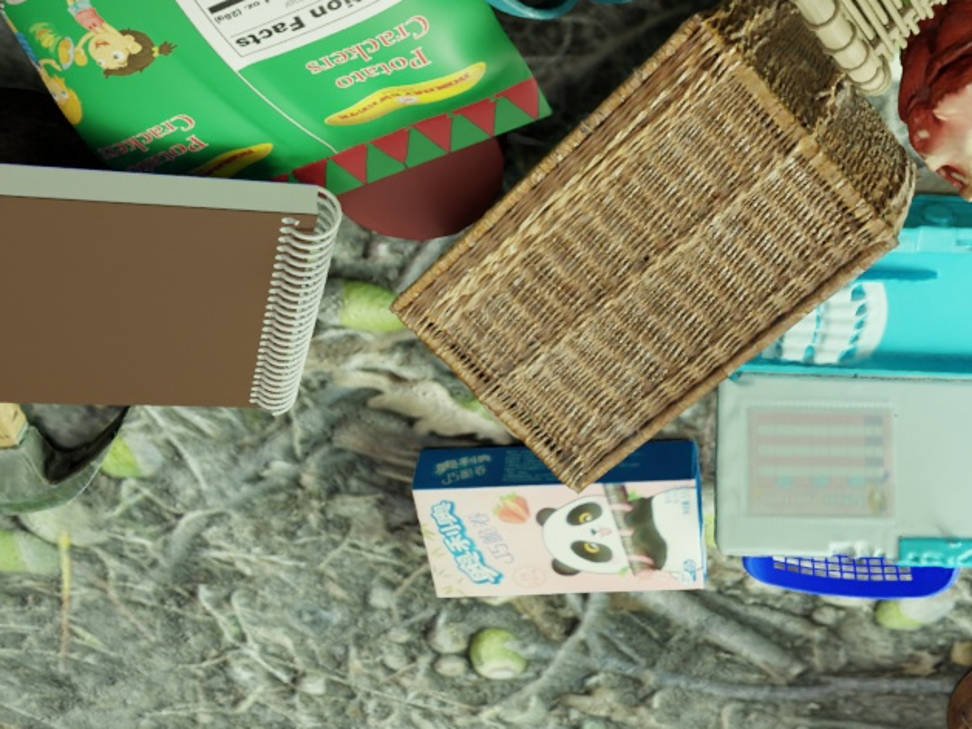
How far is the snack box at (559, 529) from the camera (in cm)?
77.9
